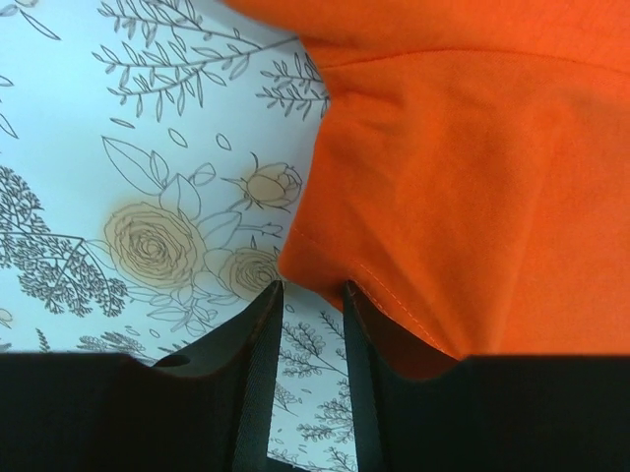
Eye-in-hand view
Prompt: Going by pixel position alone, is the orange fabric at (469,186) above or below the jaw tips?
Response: Above

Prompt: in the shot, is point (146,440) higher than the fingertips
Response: No

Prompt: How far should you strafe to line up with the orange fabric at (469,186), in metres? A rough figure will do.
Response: 0.05 m right

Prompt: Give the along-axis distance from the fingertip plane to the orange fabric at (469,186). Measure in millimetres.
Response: Approx. 12 mm

